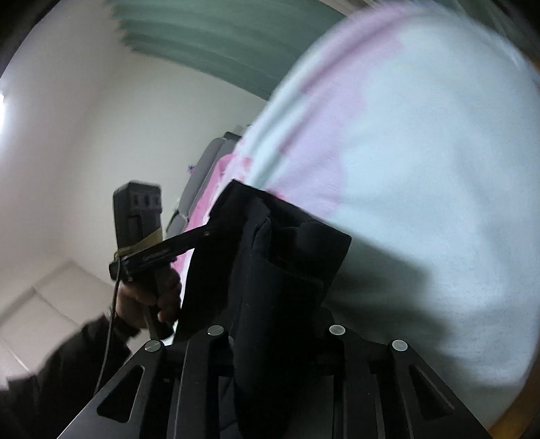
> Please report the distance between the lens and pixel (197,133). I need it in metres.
I'd say 2.185 metres.
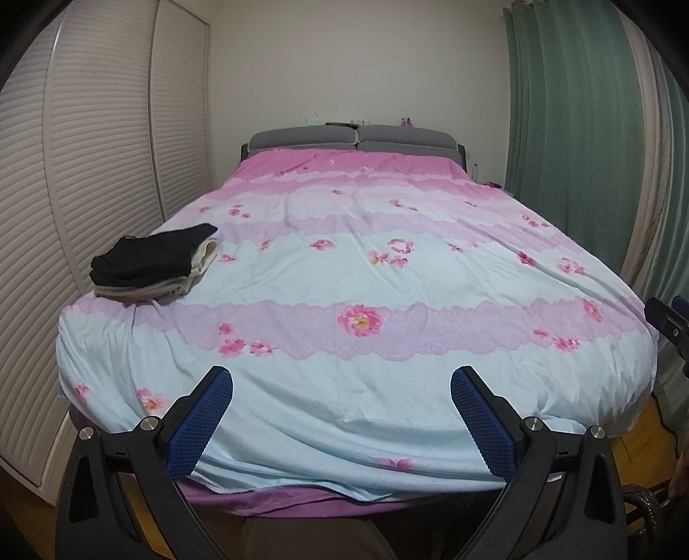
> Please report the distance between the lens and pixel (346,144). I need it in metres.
I'd say 1.899 metres.
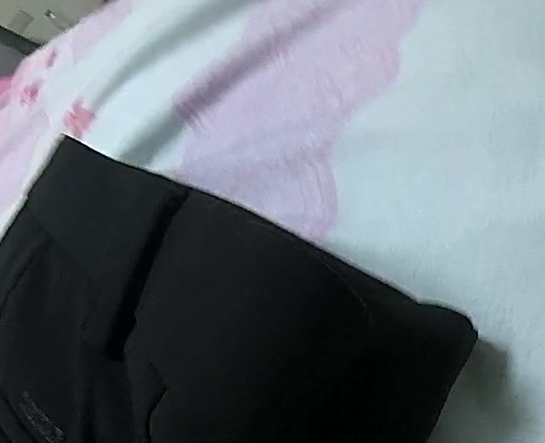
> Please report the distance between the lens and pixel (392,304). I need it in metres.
I'd say 0.122 metres.
